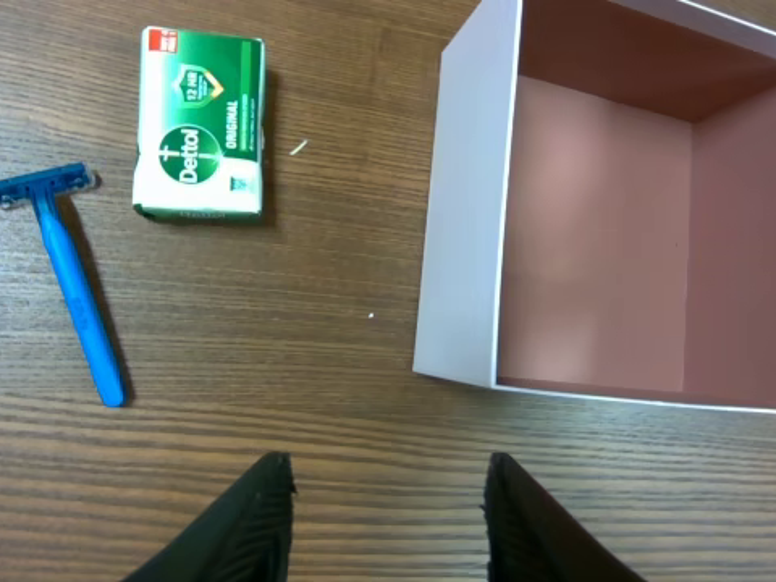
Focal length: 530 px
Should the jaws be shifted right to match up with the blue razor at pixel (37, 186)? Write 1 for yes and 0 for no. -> 0
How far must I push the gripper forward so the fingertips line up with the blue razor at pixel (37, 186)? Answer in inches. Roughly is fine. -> Roughly 6 in.
